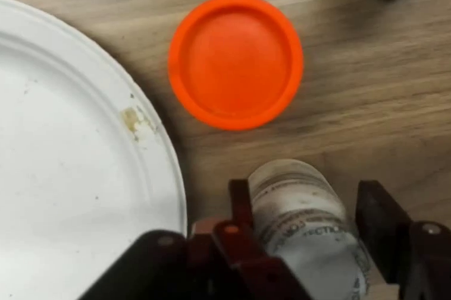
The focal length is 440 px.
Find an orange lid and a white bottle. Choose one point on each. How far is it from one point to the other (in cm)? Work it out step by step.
Orange lid: at (236, 56), depth ~ 16.6 cm
White bottle: at (302, 234), depth ~ 15.1 cm
Difference across the image ~ 6.9 cm
Depth difference = 16.6 - 15.1 = 1.5 cm
Straight-line distance = sqrt(difference across the image**2 + depth difference**2) = sqrt(6.9**2 + 1.5**2) = 7.1 cm
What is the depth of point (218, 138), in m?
0.225
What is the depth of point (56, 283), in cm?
23.9
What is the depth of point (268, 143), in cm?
22.5
